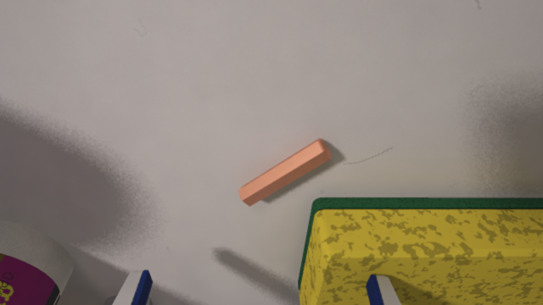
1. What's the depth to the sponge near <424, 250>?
The sponge near <424, 250> sits about 12.0 centimetres away.
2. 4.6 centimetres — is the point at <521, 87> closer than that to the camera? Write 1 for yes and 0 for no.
0
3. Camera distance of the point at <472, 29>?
Roughly 9.6 centimetres from the viewpoint.
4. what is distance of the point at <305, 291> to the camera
Roughly 15.5 centimetres from the viewpoint.
